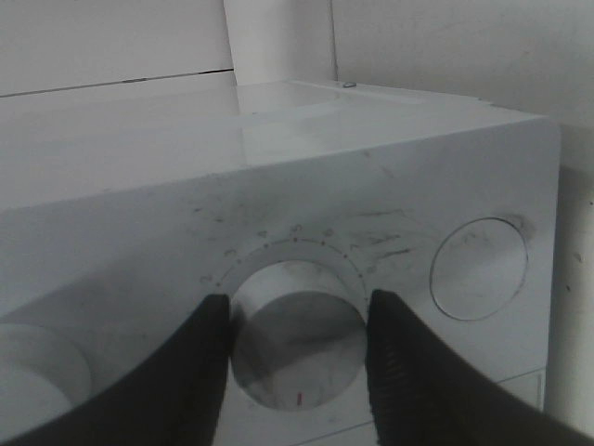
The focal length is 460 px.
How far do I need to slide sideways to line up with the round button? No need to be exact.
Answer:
0.06 metres to the right
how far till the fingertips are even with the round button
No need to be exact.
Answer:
0.03 metres
